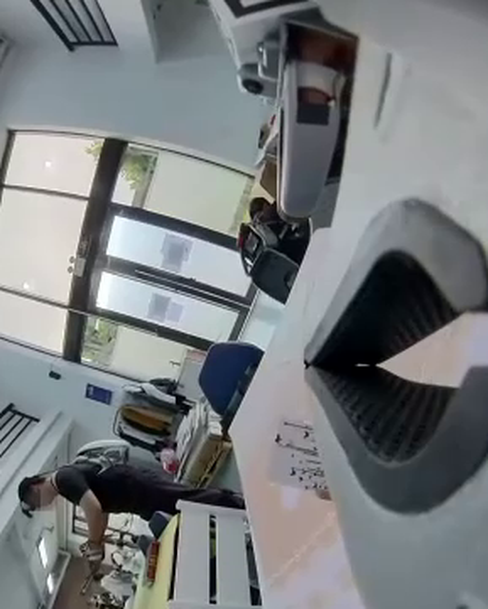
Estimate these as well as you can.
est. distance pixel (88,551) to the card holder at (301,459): 1.70 m.
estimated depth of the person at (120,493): 1.21 m.
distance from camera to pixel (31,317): 3.41 m.
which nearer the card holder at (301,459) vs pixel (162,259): The card holder at (301,459).
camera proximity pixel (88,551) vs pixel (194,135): Pixel (88,551).
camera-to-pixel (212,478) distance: 2.79 m.
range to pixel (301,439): 0.33 m.
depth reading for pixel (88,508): 1.03 m.
